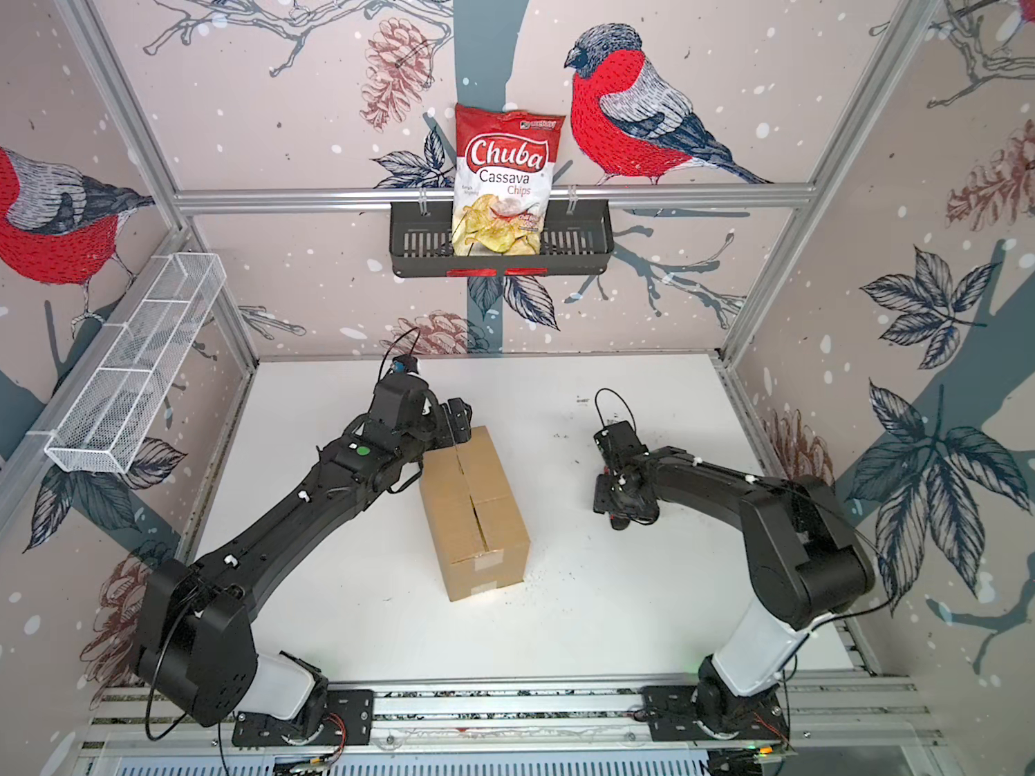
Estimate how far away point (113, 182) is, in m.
0.818
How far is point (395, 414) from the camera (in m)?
0.613
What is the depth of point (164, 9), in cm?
74.2
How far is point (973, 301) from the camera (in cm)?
65.7
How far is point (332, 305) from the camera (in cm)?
117.0
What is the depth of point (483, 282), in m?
1.136
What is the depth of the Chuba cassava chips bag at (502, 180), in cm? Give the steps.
True size ≈ 16.8 cm
Opposite edges: (453, 180), (550, 180)
Size in pixels = 550 - 453 = 97 px
Focal length ≈ 500 px
Depth = focal length × true size / size in pixels = 500 × 16.8 / 97 = 86.6 cm
